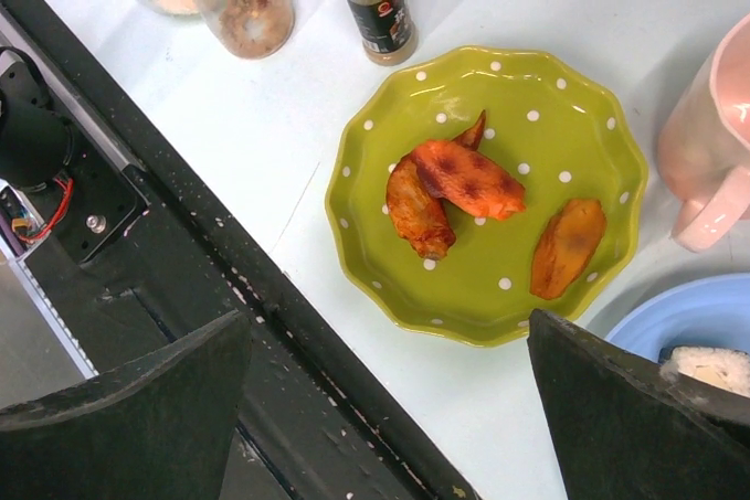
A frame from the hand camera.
<question>For a robot that picked up the jar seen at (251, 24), which way would it carry it to reach the green plate seen at (557, 138), left or right in the frame?</question>
<answer>right</answer>
<question>On screen, must the jar move down or up to reach the green plate seen at (557, 138)?</question>
<answer>down</answer>
